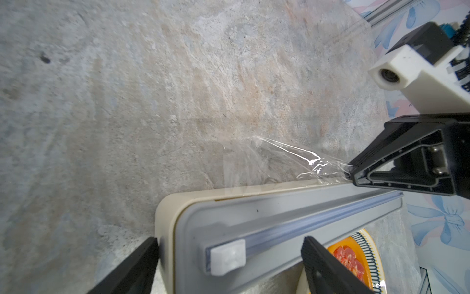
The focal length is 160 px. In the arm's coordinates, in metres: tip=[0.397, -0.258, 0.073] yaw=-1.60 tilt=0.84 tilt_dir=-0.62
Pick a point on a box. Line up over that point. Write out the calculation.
Box: at (279, 216)
Spot straight below the gripper: (231, 242)
Gap right in the image ≈ 0.034 m
Gap up in the image ≈ 0.011 m
Image right, in the arm's axes = (cos(yaw), sin(yaw)) = (cos(-1.60), sin(-1.60)) = (-0.029, -1.000)
Image up, in the arm's axes = (-sin(yaw), cos(yaw)) = (1.000, -0.029)
Move = gap right × image right + gap up × image up = 0.034 × (-0.029, -1.000) + 0.011 × (1.000, -0.029) = (0.010, -0.034) m
Target = tip + move = (0.397, -0.258) + (0.010, -0.034) = (0.407, -0.292) m
Distance to move = √(0.010² + (-0.034)²) = 0.035 m
Already lined up (within 0.02 m)? 0.035 ≥ 0.02, so no
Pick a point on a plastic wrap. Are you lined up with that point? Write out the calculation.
Plastic wrap: at (293, 157)
Spot straight below the gripper: (231, 242)
Gap right in the image ≈ 0.132 m
Gap up in the image ≈ 0.065 m
Image right, in the arm's axes = (cos(yaw), sin(yaw)) = (cos(-1.60), sin(-1.60)) = (-0.029, -1.000)
Image up, in the arm's axes = (-sin(yaw), cos(yaw)) = (1.000, -0.029)
Move = gap right × image right + gap up × image up = 0.132 × (-0.029, -1.000) + 0.065 × (1.000, -0.029) = (0.061, -0.134) m
Target = tip + move = (0.397, -0.258) + (0.061, -0.134) = (0.458, -0.392) m
Distance to move = √(0.061² + (-0.134)²) = 0.147 m
Lined up (within 0.02 m)? 0.147 ≥ 0.02, so no
